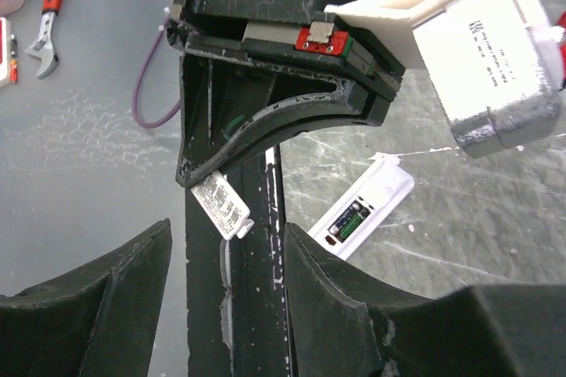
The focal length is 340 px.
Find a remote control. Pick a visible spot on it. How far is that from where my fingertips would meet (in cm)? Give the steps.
Where the fingertips would meet: pixel (225, 229), depth ≈ 14.9 cm
Remote control: pixel (370, 203), depth ≈ 36.1 cm
Ahead = object depth − fingertip depth = 36.1 − 14.9 = 21.2 cm
Right of the fingertips ≈ 14.6 cm
Down from the fingertips ≈ -0.2 cm
Distance = √(ahead² + right² + down²) = √(21.2² + 14.6² + (-0.2)²) = 25.7 cm
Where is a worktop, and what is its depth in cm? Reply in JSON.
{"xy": [466, 228], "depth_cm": 35.2}
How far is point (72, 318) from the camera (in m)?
0.061
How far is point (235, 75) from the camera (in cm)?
17.5
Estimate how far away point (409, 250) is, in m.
0.360
